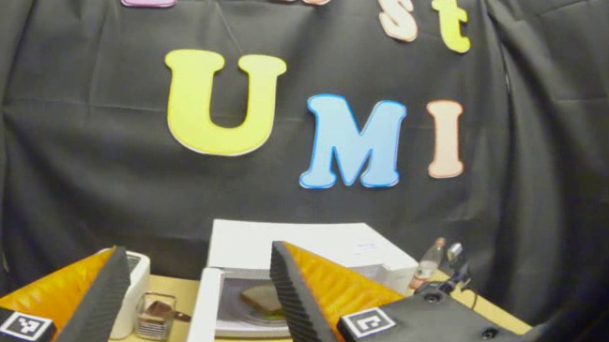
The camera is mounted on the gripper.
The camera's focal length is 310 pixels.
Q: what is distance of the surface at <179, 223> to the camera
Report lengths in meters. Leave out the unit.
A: 0.785
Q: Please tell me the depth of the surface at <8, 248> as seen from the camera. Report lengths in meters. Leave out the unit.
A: 0.584
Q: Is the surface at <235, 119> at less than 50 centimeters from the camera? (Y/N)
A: N
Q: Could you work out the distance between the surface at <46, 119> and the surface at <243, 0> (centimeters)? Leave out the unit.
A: 76.3
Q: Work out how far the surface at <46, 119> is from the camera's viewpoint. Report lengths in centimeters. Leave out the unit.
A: 59.0
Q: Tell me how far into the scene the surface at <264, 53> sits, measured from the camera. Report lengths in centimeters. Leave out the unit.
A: 84.9
